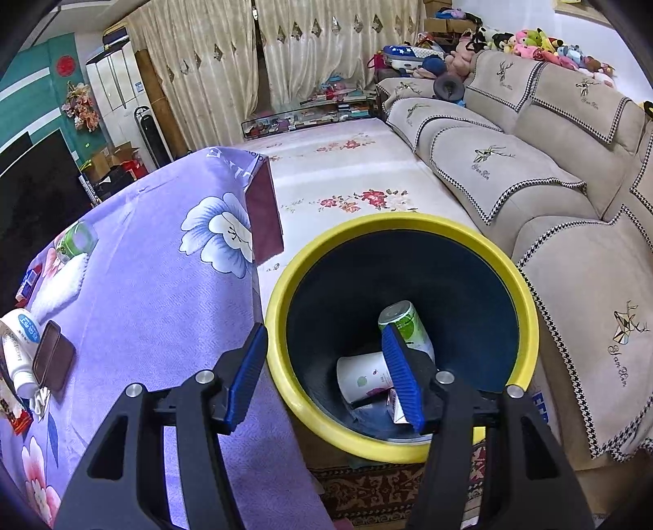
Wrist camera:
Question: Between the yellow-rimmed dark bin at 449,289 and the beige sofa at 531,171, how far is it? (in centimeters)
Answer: 75.1

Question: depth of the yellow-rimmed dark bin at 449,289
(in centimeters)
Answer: 27.1

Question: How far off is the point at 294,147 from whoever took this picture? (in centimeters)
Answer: 171.8

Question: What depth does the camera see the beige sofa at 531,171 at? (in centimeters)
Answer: 60.3

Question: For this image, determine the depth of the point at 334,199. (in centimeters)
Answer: 114.2

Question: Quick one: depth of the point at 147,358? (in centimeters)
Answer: 13.6

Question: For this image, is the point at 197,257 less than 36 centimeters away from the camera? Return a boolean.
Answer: True

